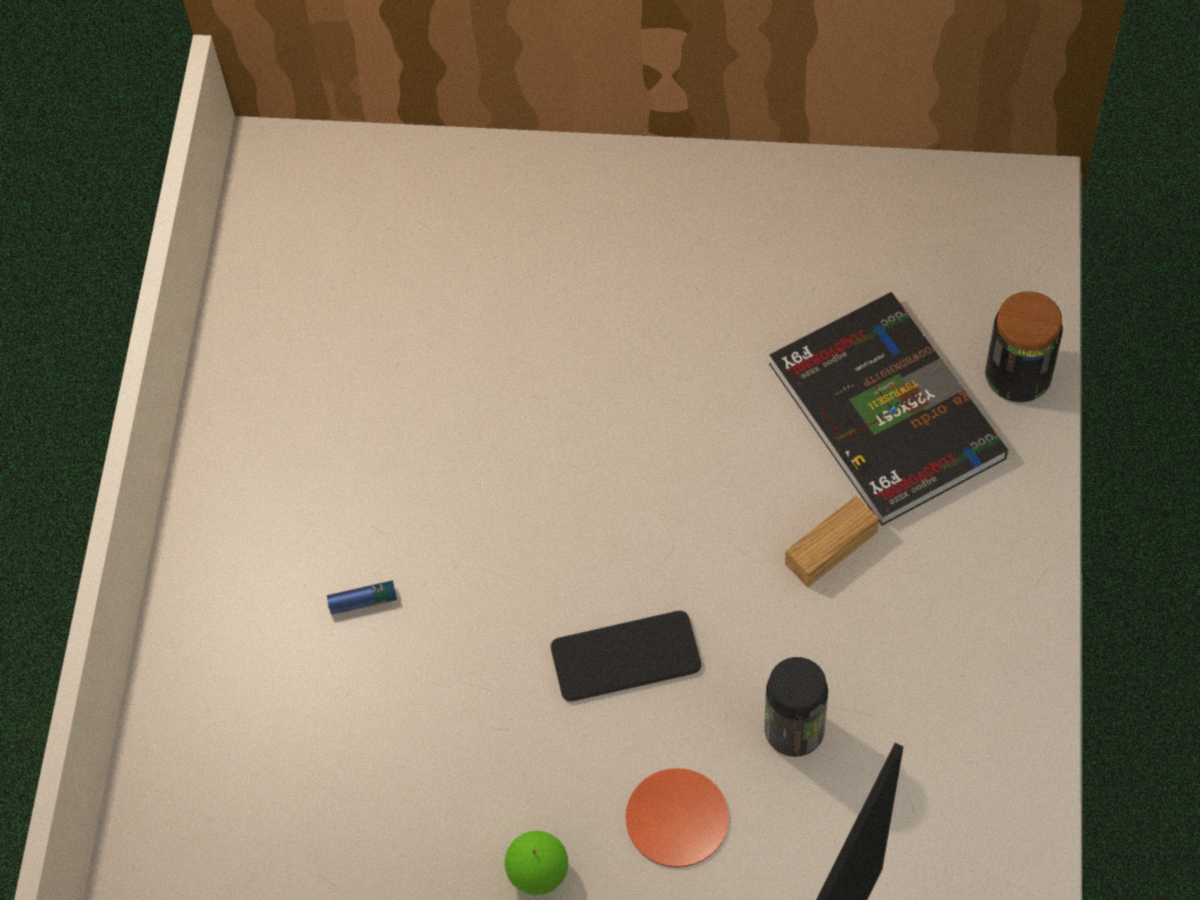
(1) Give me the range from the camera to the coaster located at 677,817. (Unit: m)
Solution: 2.45 meters.
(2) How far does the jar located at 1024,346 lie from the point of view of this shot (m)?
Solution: 2.56 meters.
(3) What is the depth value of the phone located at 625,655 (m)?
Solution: 2.53 meters.
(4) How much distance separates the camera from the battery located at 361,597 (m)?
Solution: 2.56 meters.
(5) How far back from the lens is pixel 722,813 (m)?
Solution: 2.45 meters.
